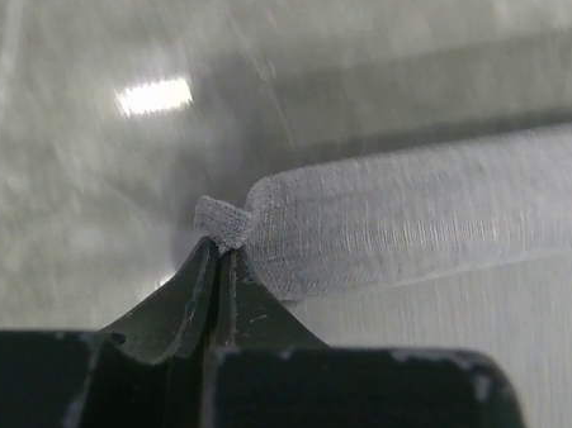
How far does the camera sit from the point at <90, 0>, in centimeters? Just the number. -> 19.5
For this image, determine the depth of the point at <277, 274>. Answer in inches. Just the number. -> 6.2
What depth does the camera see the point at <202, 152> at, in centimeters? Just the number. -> 21.6
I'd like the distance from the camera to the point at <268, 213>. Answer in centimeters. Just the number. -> 15.6
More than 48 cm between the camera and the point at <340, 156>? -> no
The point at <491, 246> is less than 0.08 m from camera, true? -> no
